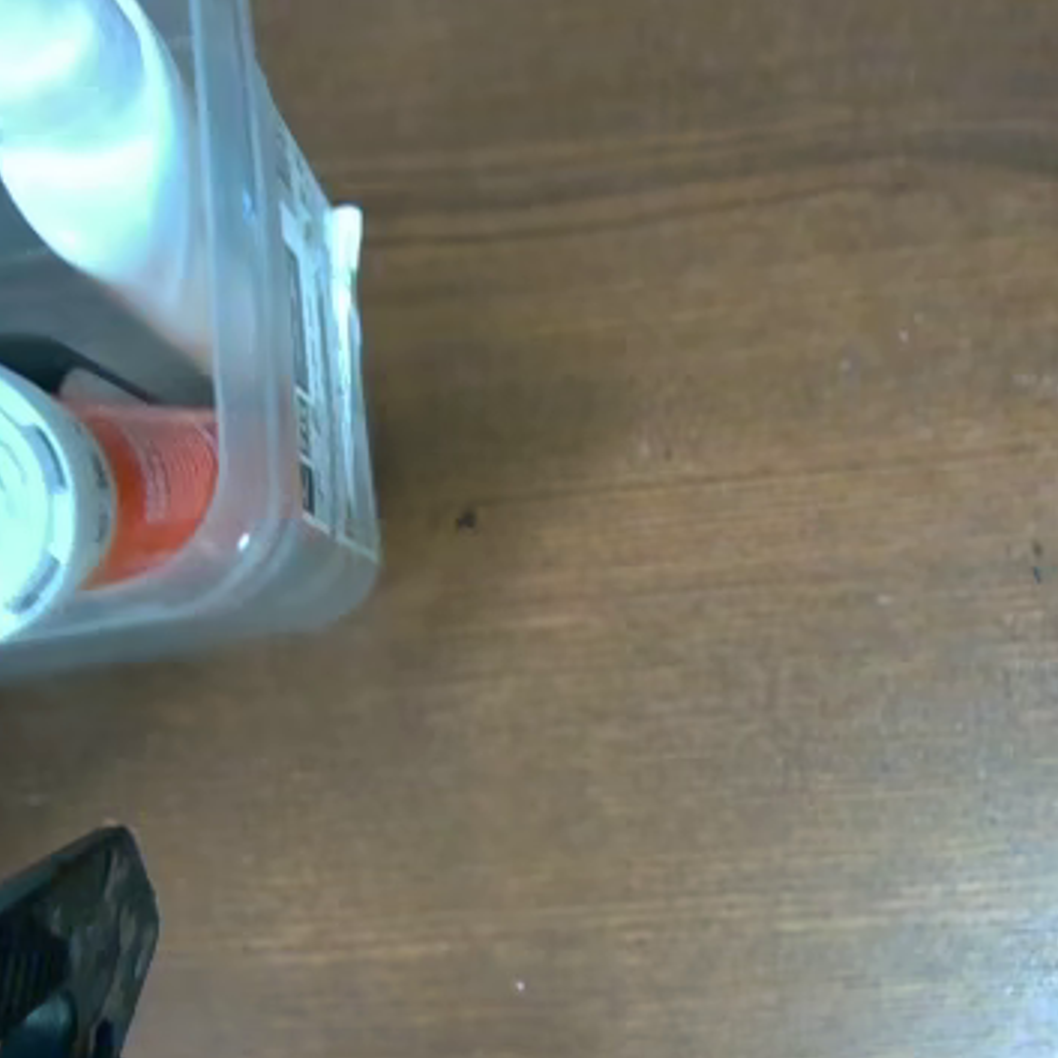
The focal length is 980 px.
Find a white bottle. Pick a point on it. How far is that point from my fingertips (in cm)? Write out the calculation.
Where the fingertips would meet: at (615, 884), depth ≈ 9.5 cm
White bottle: at (49, 64), depth ≈ 14.5 cm
Ahead = object depth - fingertip depth = 14.5 - 9.5 = 5.0 cm
Right of the fingertips ≈ -8.6 cm
Down from the fingertips ≈ -10.5 cm
Distance = √(ahead² + right² + down²) = √(5.0² + (-8.6)² + (-10.5)²) = 14.5 cm
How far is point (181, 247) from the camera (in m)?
0.167
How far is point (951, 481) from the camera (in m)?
0.243
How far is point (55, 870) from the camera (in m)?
0.079
